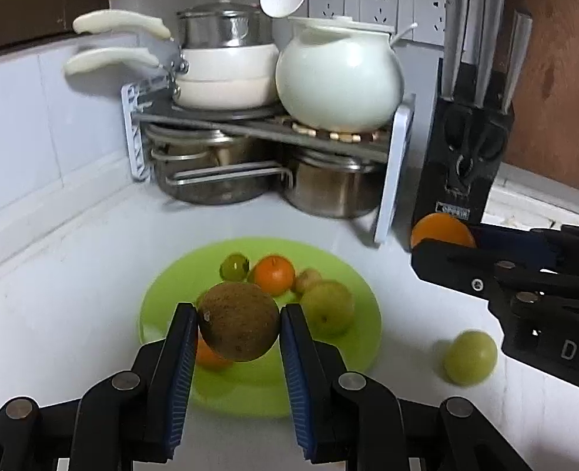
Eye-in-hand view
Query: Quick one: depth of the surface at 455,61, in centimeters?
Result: roughly 29.1 cm
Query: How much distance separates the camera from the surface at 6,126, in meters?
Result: roughly 0.332 m
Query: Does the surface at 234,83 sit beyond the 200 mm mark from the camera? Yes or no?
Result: yes
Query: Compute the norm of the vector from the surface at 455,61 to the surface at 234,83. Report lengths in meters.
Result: roughly 0.274 m
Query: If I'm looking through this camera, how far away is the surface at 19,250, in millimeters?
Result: roughly 382 mm
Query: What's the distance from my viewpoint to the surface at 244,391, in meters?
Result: roughly 0.258 m
